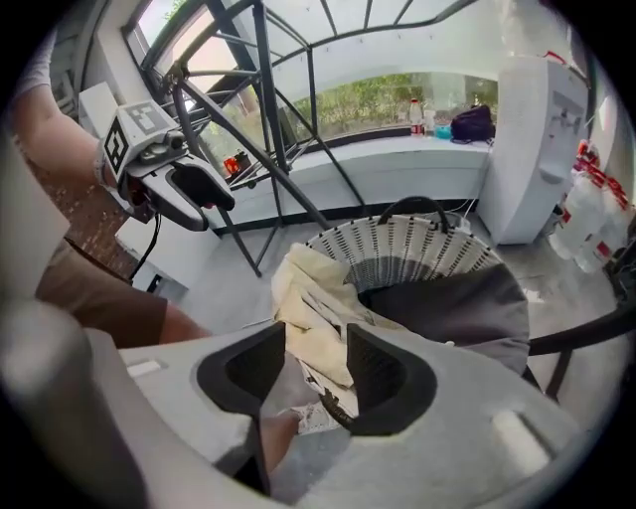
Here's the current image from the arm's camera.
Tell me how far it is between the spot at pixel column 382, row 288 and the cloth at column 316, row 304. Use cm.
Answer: approx. 27.9 cm
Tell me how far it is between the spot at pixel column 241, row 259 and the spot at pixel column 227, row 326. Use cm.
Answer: approx. 49.3 cm
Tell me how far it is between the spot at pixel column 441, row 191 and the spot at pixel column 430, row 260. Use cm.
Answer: approx. 62.4 cm
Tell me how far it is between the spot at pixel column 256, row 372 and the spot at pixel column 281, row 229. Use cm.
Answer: approx. 110.4 cm
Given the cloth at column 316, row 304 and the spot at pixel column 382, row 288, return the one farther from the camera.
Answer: the spot at pixel column 382, row 288
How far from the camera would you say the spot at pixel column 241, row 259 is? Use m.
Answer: approx. 1.062 m
